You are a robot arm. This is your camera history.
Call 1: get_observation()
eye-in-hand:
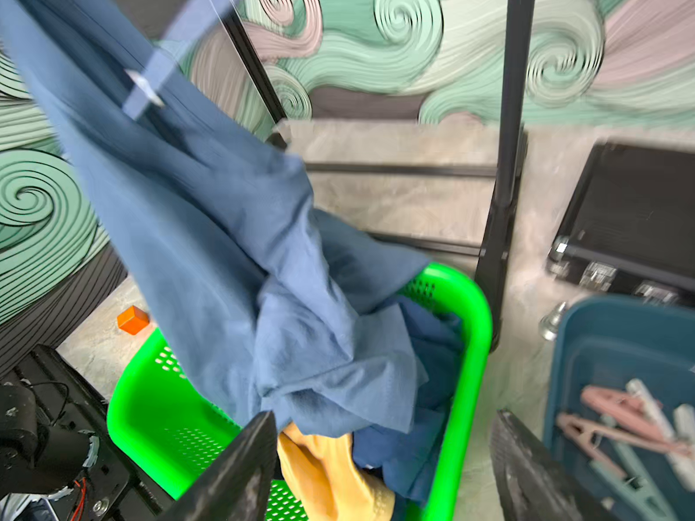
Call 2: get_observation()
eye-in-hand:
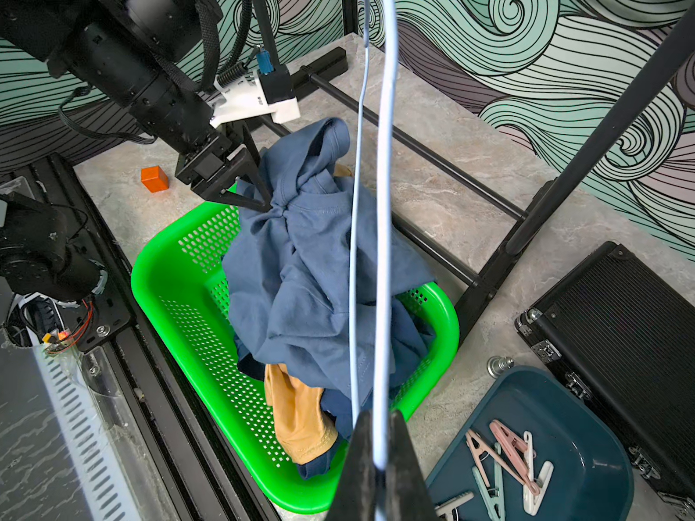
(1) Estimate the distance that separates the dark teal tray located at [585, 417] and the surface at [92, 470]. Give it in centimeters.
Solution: Approx. 59.0 centimeters
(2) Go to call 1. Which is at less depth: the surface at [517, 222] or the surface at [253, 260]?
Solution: The surface at [253, 260]
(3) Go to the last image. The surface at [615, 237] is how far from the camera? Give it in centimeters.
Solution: Approx. 48.7 centimeters
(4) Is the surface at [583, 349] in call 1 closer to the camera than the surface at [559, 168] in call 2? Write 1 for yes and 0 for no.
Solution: 1
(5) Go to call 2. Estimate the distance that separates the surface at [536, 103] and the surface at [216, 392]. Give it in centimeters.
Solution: Approx. 70.4 centimeters
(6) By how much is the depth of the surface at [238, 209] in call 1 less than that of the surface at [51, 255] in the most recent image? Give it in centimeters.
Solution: 15.3 centimeters
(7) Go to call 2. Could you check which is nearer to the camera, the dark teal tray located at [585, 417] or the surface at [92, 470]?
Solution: The dark teal tray located at [585, 417]
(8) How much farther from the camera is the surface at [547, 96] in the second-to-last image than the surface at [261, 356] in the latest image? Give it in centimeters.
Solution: 20.3 centimeters
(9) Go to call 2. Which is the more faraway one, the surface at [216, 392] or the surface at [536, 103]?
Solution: The surface at [536, 103]
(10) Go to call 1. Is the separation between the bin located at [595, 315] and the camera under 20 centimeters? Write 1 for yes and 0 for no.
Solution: 0
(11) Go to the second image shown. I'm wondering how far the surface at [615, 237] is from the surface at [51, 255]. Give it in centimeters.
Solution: Approx. 84.7 centimeters
